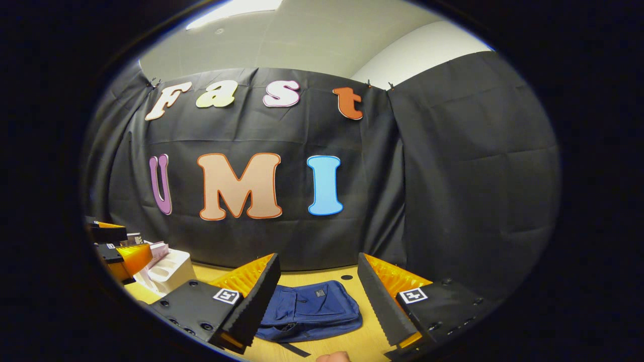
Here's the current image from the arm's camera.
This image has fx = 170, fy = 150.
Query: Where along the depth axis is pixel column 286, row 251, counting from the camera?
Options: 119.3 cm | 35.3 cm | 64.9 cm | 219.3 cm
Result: 64.9 cm
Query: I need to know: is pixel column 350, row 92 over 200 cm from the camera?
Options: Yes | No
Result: No
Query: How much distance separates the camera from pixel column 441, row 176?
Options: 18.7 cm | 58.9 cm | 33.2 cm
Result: 58.9 cm
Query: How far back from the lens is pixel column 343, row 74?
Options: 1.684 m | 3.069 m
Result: 1.684 m
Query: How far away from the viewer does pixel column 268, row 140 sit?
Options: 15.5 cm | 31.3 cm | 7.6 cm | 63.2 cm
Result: 63.2 cm
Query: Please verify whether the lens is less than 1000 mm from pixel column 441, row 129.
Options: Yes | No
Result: Yes
